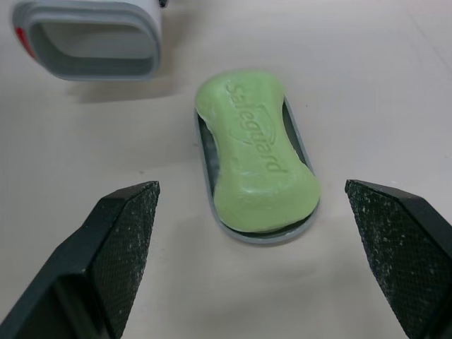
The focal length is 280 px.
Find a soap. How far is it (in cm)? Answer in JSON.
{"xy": [261, 159], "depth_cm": 12.6}
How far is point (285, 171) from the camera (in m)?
0.12
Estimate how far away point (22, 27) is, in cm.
12.8
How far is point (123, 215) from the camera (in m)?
0.07
